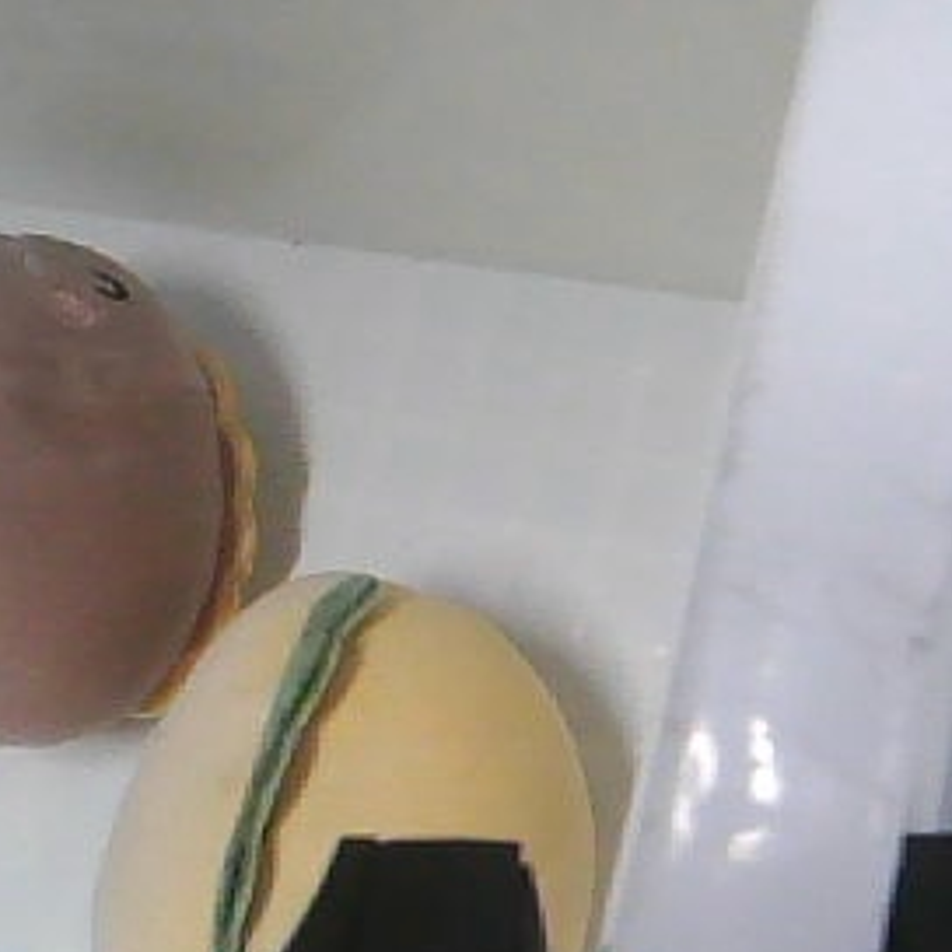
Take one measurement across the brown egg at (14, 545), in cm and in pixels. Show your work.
Real span ≈ 8.9 cm
Opposite edges: (14, 239), (14, 740)
Span in pixels = 740 - 239 = 501 px
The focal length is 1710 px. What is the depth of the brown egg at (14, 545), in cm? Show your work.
Distance from the camera = focal length × real span / span in pixels = 1710 × 8.9 / 501 = 30.4 cm
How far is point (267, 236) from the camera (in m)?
0.371
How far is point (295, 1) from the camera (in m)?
0.275
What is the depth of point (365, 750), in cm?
26.4
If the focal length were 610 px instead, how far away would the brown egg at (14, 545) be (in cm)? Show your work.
Distance from the camera = focal length × real span / span in pixels = 610 × 8.9 / 501 = 10.8 cm
